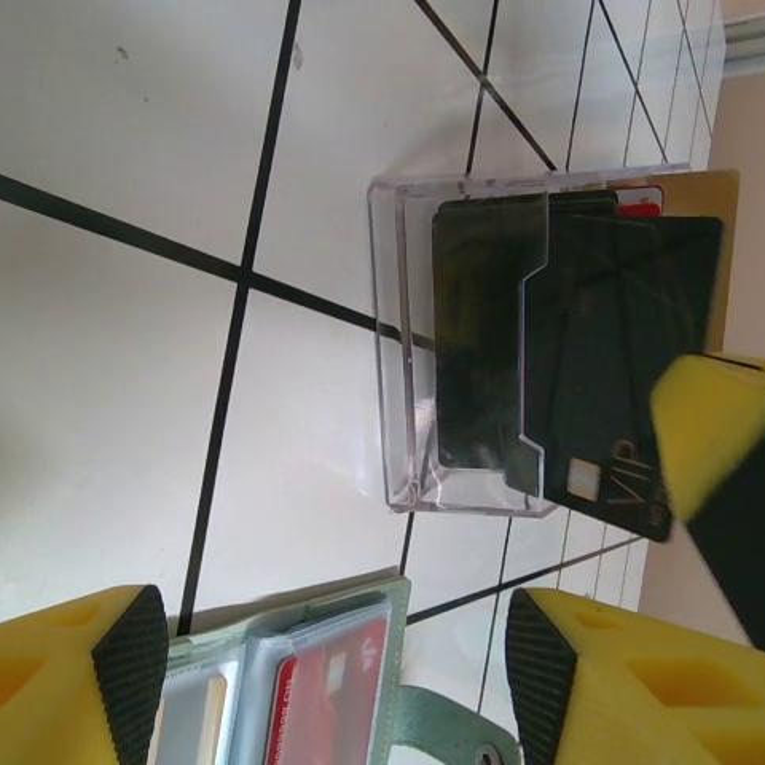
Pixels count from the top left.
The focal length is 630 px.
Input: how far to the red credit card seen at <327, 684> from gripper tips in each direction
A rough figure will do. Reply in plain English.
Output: Should be 0 in to the left, 3 in down and 2 in forward.
